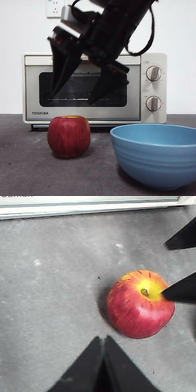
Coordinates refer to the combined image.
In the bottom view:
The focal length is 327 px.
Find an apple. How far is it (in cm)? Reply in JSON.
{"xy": [140, 304], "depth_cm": 33.7}
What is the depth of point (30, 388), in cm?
31.4
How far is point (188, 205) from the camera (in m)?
0.581
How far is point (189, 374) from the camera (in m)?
0.385
